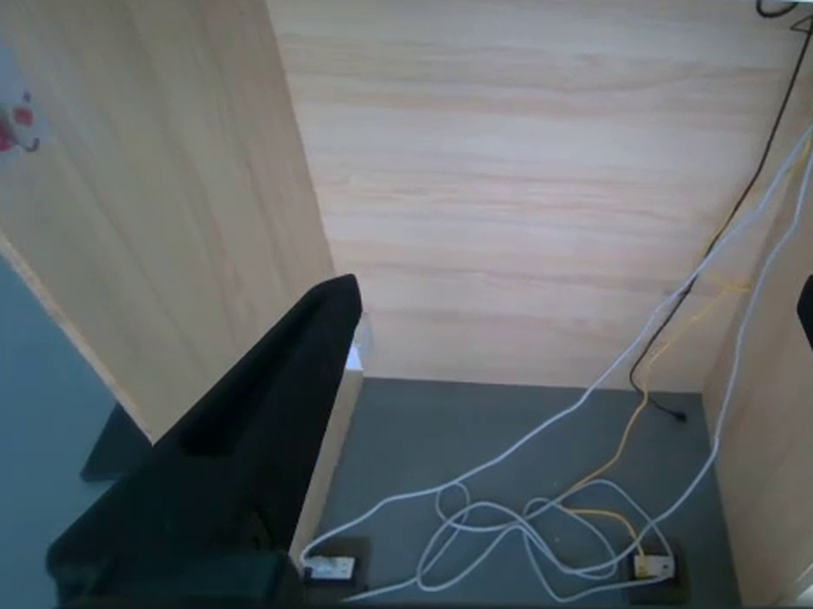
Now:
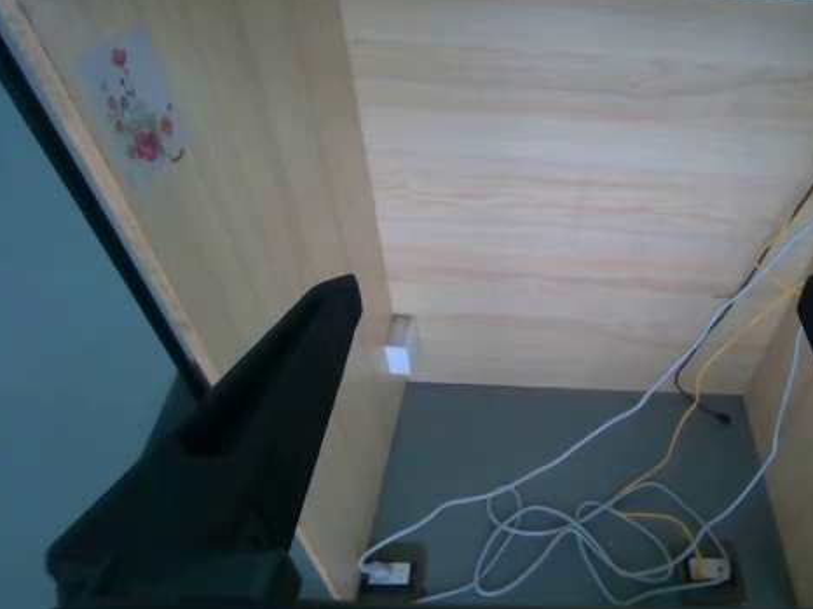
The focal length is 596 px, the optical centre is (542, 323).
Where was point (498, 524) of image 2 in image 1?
[444, 520]
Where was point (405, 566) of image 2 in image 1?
[349, 560]
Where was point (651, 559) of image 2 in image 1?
[596, 556]
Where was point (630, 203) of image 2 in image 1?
[571, 199]
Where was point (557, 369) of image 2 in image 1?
[512, 365]
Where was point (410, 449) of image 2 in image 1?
[363, 444]
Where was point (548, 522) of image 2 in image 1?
[495, 518]
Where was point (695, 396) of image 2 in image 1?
[645, 393]
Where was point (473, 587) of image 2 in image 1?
[415, 582]
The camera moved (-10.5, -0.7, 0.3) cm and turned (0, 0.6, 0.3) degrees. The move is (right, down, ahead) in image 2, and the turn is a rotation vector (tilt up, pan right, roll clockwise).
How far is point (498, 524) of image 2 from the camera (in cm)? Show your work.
In image 1: (444, 520)
Lens distortion: small
Corrected for the turn = (444, 520) rotated by (0, -0.6, -0.3) degrees = (439, 521)
Parallax in x = 439 - 498 = -59 px
Pixels from centre = 439 - 542 = -103 px
Depth = (focal length * move right - pixels from centre * move ahead) / parallax = (596 * (-10.5) - (-103) * 0.3) / (-59) = (-6258 - (-30.9)) / (-59) = -6227.1 / (-59) = 105.5 cm
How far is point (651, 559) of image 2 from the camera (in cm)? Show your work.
In image 1: (596, 556)
Lens distortion: small
Corrected for the turn = (596, 556) rotated by (0, -0.6, -0.3) degrees = (591, 556)
Parallax in x = 591 - 651 = -60 px
Pixels from centre = 591 - 542 = 49 px
Depth = (focal length * move right - pixels from centre * move ahead) / parallax = (596 * (-10.5) - 49 * 0.3) / (-60) = (-6258 - 14.7) / (-60) = -6272.7 / (-60) = 104.5 cm
